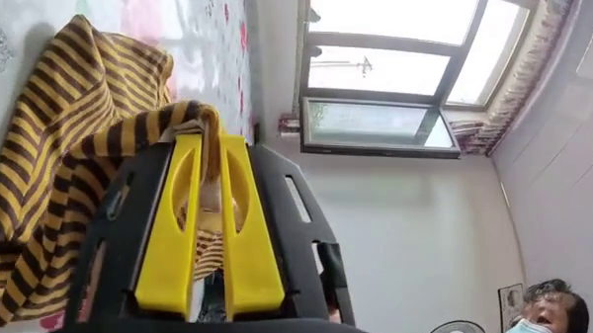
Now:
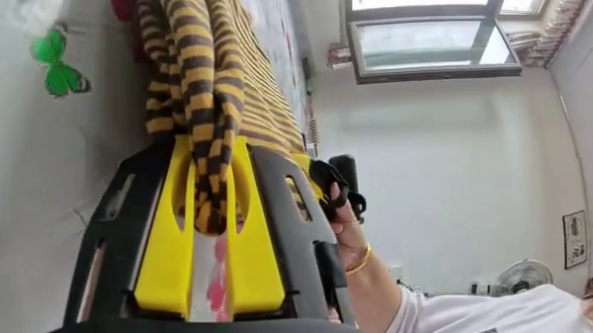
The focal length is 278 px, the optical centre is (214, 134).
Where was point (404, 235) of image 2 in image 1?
hidden
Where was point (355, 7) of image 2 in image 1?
[310, 84]
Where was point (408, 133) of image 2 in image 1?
[345, 205]
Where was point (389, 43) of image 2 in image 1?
[337, 121]
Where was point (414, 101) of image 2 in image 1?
[354, 176]
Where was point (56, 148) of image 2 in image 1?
[56, 38]
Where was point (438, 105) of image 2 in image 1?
[377, 182]
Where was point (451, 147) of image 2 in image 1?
[385, 222]
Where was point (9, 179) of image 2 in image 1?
[28, 33]
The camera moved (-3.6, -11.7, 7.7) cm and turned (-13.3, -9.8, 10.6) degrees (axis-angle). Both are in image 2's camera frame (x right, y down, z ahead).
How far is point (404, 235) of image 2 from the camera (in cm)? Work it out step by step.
Match in image 1: hidden, so can't triangulate
Estimated depth ~ 164.5 cm
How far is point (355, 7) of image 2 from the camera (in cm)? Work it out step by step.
Match in image 1: (310, 84)
Lens distortion: too large to triangulate
Estimated depth ~ 190.5 cm
